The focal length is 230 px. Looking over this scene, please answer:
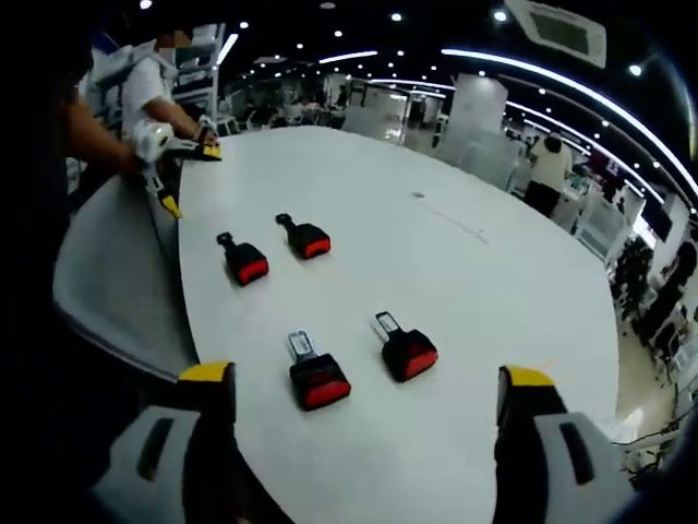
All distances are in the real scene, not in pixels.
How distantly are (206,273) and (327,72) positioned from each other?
18.540ft

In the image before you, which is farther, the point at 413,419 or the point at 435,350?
the point at 435,350

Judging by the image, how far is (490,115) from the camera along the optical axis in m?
3.240

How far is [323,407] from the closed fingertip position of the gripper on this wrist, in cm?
11.1

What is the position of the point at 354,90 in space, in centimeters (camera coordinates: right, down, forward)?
(-1.6, -372.7, 380.3)

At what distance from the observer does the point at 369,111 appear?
3922 millimetres

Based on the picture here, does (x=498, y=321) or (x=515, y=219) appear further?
(x=515, y=219)

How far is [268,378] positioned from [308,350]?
0.178ft

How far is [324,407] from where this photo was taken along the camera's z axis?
0.197 m

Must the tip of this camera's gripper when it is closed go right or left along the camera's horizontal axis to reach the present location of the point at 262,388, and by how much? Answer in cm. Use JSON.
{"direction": "left", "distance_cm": 9.9}

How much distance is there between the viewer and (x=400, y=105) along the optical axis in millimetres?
3904

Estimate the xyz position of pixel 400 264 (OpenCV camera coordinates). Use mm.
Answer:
(78, -5, 393)

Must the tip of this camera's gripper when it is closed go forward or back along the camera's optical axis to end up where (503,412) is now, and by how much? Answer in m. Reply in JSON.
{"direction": "back", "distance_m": 0.071}

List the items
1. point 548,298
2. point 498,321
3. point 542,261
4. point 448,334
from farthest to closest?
point 542,261 → point 548,298 → point 498,321 → point 448,334

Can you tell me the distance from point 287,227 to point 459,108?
16.272ft

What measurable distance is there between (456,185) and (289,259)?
2.890 ft

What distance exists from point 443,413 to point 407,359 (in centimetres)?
8.2

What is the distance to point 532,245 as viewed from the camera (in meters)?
0.656

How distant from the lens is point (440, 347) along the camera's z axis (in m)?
0.279

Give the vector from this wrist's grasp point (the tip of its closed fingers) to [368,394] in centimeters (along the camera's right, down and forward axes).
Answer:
(0.9, 7.2, 9.1)

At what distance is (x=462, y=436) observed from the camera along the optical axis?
187 millimetres

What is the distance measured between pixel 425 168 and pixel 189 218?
101.1cm

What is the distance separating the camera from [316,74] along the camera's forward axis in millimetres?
3826

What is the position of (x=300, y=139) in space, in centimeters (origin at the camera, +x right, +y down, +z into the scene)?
(-28.3, -65.7, 102.8)

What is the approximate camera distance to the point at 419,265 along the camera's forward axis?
402 millimetres

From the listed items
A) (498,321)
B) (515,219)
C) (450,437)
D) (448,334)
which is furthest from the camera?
(515,219)

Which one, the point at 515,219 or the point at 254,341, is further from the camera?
the point at 515,219
